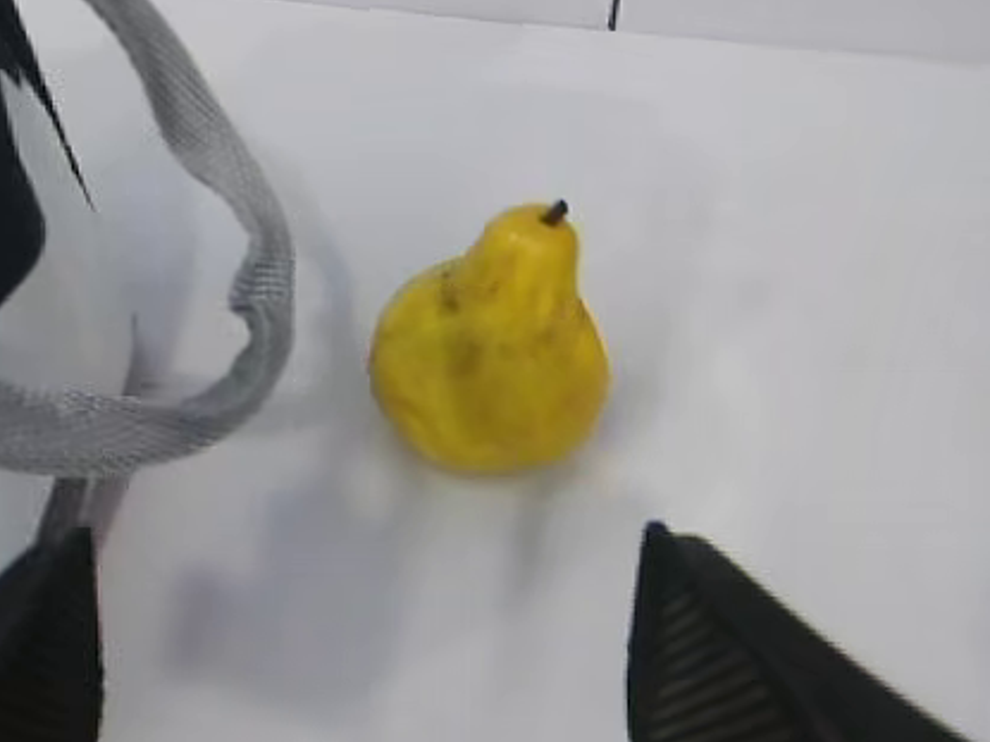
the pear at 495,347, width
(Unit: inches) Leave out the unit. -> 2.7
